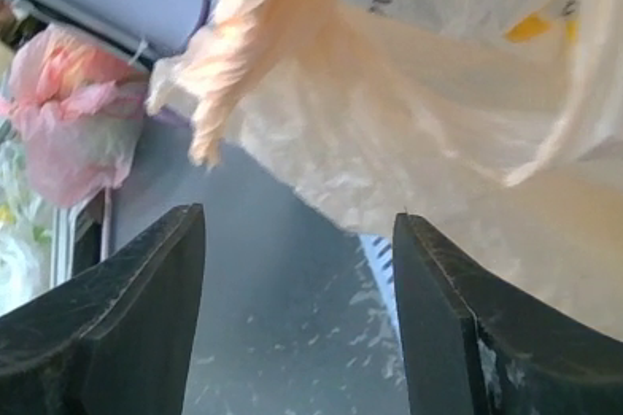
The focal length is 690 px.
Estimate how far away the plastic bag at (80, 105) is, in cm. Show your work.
Real size ≈ 16.6 cm
Edge pixels: (27, 163), (122, 62)
Size in pixels = √((122 - 27)² + (163 - 62)²) = 139 px
Distance from the camera = focal length × real size / size in pixels = 690 × 16.6 / 139 = 82.4 cm
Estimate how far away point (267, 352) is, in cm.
51.3
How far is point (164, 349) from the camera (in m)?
0.109
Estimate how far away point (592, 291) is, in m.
0.219
